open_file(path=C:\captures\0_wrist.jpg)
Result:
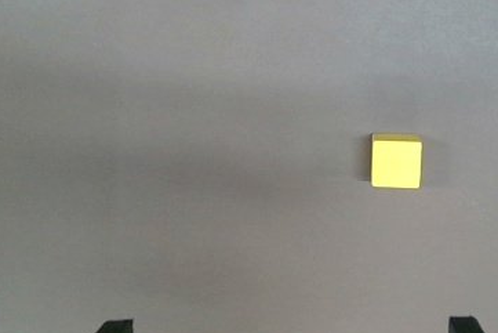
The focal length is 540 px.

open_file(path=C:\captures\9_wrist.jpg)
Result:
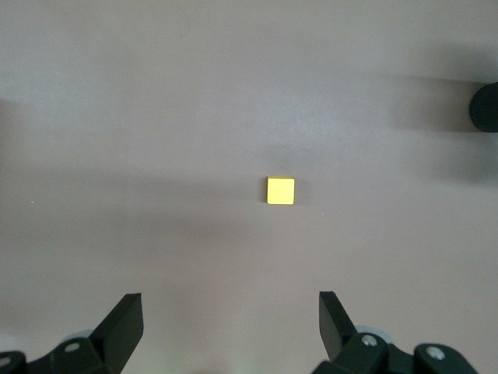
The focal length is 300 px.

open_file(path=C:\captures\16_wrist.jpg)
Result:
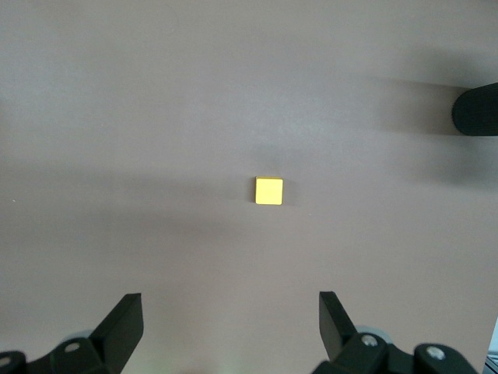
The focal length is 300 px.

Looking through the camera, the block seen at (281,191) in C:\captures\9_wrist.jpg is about 57.9 centimeters away.
